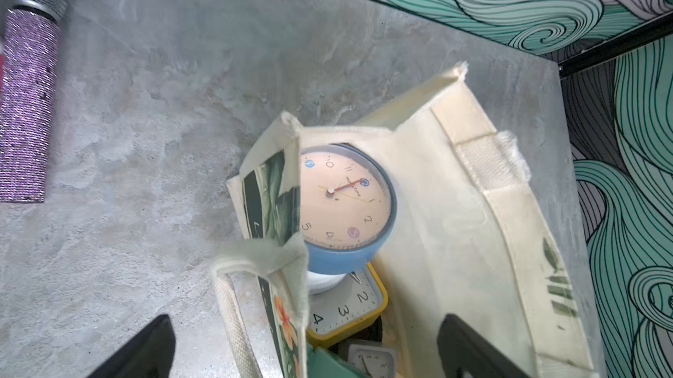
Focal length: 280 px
<question>Determine whether the purple glitter microphone @ (x=24, y=103) is within 30 inches of the end-effector fingertips.
A: No
B: Yes</question>
<answer>B</answer>
<question>Which direction, left or right, aligns the end effector with the yellow-rimmed clock @ (x=348, y=307)?
A: left
B: right</question>
<answer>B</answer>
<question>Determine whether the blue-rimmed alarm clock @ (x=344, y=201) is within 8 inches of the end-effector fingertips.
A: No
B: Yes</question>
<answer>B</answer>
<question>Project the fingertip-to-yellow-rimmed clock @ (x=348, y=307) vector onto the approach axis: how long is it?
A: 5 inches
B: 8 inches</question>
<answer>A</answer>
